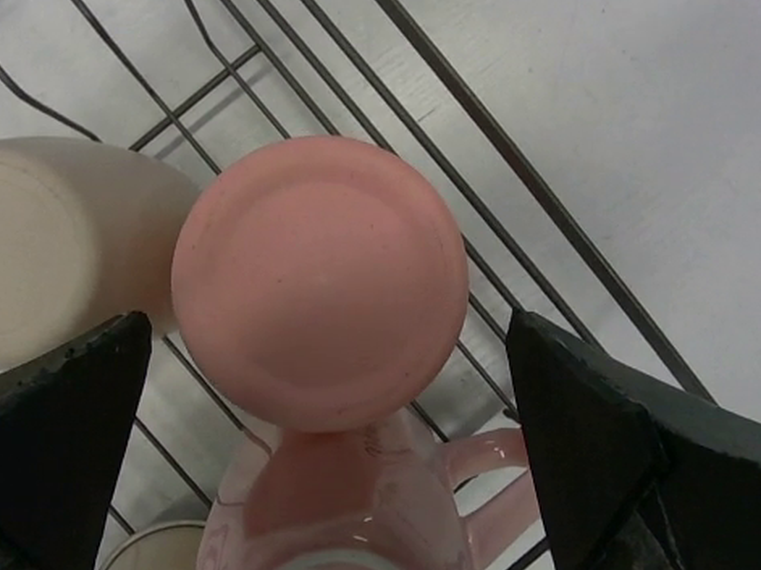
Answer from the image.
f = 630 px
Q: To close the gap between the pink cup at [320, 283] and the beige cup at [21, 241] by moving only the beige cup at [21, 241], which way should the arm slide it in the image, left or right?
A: right
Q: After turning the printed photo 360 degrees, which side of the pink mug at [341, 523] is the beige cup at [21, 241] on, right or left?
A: left
